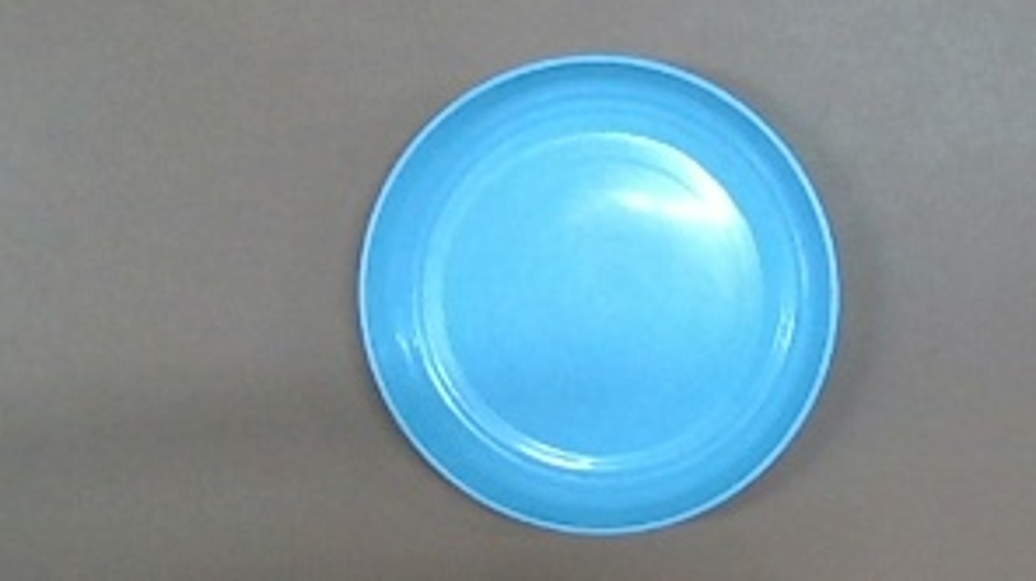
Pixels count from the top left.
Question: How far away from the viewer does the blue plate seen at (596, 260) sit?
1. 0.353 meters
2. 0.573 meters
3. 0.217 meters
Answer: 2. 0.573 meters

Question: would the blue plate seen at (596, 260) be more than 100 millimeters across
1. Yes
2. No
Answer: 1. Yes

